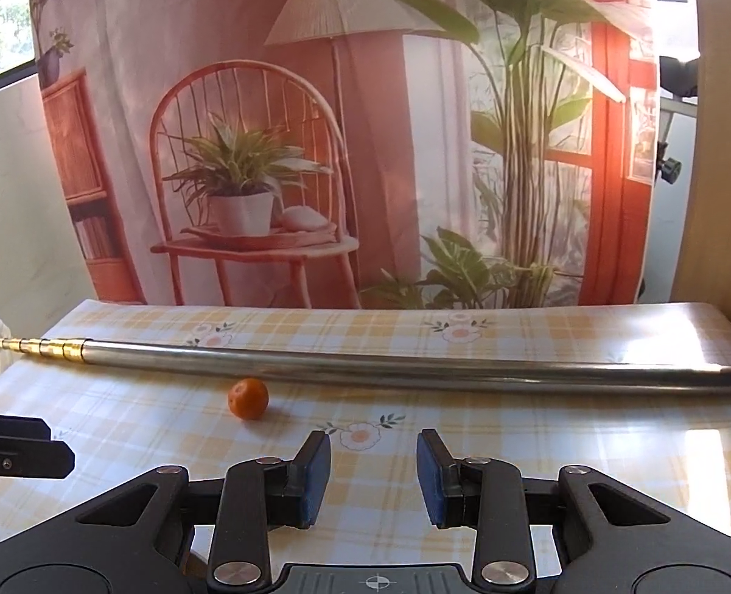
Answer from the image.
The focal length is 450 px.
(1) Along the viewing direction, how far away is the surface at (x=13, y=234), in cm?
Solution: 104.9cm
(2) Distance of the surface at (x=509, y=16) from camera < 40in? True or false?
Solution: True
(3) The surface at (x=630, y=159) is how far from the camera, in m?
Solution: 0.587m
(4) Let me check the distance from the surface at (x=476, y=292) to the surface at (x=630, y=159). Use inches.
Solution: 13.7in
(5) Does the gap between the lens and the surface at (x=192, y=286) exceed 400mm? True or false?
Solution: True
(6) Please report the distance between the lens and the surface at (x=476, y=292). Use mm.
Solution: 774mm
